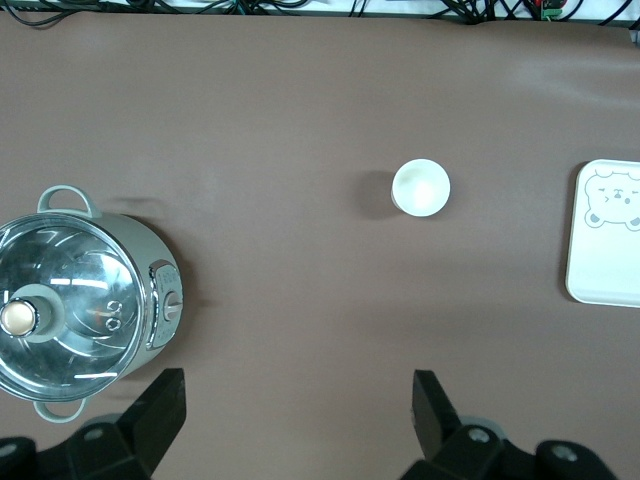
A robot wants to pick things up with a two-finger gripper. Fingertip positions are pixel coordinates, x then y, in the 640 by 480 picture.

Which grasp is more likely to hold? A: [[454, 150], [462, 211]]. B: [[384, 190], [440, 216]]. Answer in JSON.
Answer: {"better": "B", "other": "misses"}

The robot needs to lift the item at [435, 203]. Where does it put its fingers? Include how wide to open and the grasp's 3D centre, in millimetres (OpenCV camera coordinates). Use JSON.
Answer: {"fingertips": [[401, 163], [428, 218]], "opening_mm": 90, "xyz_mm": [136, -79, 572]}

